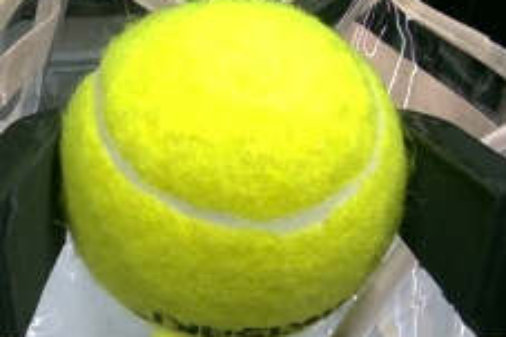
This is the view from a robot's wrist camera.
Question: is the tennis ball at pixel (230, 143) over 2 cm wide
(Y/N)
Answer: Y.

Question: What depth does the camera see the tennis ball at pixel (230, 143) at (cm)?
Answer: 5.6

